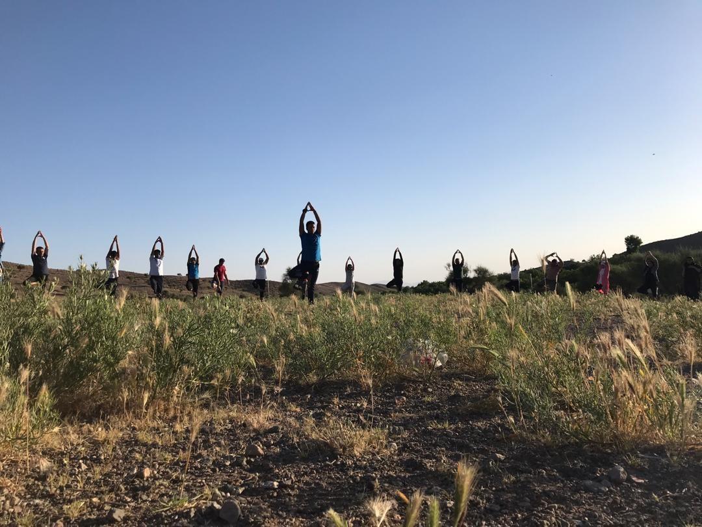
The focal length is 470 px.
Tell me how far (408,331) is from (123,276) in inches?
1329

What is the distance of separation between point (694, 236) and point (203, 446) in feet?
163

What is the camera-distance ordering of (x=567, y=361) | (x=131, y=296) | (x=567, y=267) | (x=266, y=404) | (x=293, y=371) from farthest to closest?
(x=567, y=267) → (x=131, y=296) → (x=293, y=371) → (x=266, y=404) → (x=567, y=361)

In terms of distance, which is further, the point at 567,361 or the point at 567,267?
the point at 567,267

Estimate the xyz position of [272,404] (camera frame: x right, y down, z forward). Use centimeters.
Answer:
(-62, 111, 367)

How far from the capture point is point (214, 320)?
3938 millimetres

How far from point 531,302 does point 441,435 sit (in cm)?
167

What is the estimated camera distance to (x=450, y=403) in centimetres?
360

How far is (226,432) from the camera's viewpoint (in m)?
2.98

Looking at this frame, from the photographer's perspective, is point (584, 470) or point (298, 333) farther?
point (298, 333)

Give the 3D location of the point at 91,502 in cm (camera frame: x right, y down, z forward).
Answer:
(-112, 104, 202)

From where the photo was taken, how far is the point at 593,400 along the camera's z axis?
2.69 metres

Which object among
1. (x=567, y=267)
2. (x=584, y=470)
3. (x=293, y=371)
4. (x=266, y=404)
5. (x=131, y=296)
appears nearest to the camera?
(x=584, y=470)

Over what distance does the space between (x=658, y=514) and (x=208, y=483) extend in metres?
1.97

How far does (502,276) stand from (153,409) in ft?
97.4

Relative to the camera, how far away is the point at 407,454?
8.55ft

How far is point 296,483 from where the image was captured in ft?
7.52

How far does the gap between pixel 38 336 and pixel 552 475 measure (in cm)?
340

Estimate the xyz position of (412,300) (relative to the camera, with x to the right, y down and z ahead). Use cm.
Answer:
(129, 77, 979)

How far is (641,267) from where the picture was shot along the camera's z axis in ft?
74.7

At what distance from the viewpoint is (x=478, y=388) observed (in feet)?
13.0

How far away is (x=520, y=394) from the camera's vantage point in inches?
116

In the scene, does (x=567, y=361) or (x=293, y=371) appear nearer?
(x=567, y=361)
